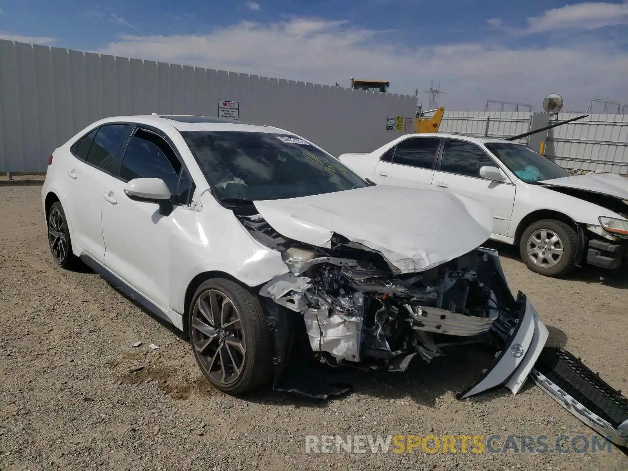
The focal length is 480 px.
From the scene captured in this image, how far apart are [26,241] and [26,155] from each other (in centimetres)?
576

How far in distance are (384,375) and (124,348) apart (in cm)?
190

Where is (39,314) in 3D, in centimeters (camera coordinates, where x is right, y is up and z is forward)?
(-229, -66, 401)

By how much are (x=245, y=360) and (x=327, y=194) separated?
142cm

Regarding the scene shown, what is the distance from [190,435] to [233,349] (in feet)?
1.76

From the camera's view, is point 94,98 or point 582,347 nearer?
point 582,347

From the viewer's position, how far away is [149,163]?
3758 mm

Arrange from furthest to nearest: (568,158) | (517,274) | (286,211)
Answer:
(568,158)
(517,274)
(286,211)

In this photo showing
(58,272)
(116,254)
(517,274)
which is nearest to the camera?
(116,254)

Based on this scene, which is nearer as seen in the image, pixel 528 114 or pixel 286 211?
pixel 286 211

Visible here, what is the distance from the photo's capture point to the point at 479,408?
3.02 m

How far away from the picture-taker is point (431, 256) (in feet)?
9.12

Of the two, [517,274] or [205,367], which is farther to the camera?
[517,274]

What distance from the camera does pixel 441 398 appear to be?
313cm

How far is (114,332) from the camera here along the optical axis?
149 inches

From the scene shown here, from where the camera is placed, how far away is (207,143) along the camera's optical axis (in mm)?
3660

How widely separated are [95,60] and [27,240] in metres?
6.58

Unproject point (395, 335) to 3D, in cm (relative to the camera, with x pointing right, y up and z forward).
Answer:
(50, -61, 295)

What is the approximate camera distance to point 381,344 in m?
2.88

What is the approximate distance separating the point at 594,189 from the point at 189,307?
199 inches

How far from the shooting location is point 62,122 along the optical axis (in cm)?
1090

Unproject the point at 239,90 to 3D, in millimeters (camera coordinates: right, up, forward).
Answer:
(-2086, 4036, 13383)

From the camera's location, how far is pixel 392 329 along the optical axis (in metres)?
2.92
